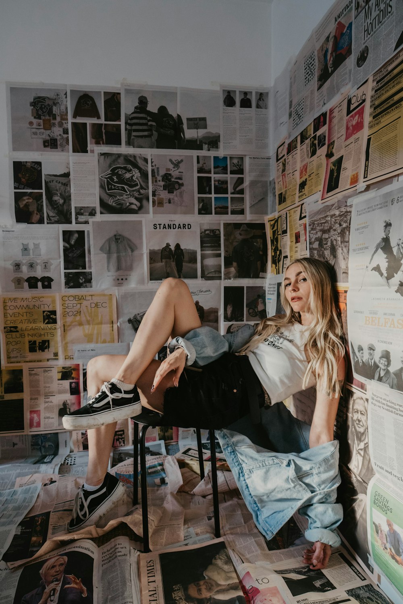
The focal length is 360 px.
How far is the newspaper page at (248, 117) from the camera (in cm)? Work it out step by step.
Edge pixels: (246, 89), (246, 155)
True size ~ 32.5 cm
Size in pixels = 155 - 89 = 66 px
Depth = focal length * true size / size in pixels = 360 * 32.5 / 66 = 177.3 cm
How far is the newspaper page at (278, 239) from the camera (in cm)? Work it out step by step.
Edge pixels: (277, 215), (278, 274)
True size ~ 27.9 cm
Size in pixels = sqrt((278 - 277)**2 + (274 - 215)**2) = 59 px
Depth = focal length * true size / size in pixels = 360 * 27.9 / 59 = 170.2 cm
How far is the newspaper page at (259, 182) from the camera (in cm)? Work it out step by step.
Edge pixels: (258, 156), (258, 215)
True size ~ 29.5 cm
Size in pixels = 215 - 156 = 59 px
Depth = focal length * true size / size in pixels = 360 * 29.5 / 59 = 180.0 cm
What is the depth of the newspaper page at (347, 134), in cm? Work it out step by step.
Edge pixels: (368, 81), (322, 200)
True size ~ 39.7 cm
Size in pixels = sqrt((368 - 322)**2 + (200 - 81)**2) = 128 px
Depth = focal length * true size / size in pixels = 360 * 39.7 / 128 = 111.7 cm
